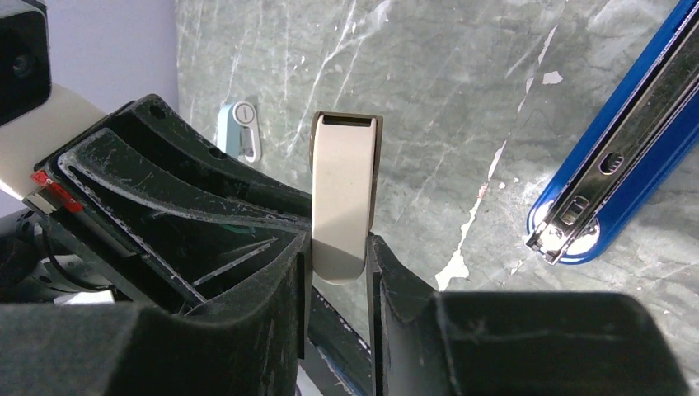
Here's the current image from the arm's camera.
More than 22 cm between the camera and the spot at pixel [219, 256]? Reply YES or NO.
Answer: NO
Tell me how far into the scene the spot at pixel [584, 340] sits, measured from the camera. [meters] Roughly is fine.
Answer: The depth is 0.03 m.
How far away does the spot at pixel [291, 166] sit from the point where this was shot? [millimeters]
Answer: Its depth is about 357 mm.
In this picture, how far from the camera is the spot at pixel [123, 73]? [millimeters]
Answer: Close to 503 mm.
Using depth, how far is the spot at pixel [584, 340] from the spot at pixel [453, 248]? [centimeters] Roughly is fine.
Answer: That's roughly 21 cm.
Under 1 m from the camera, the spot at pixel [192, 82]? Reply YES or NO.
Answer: YES
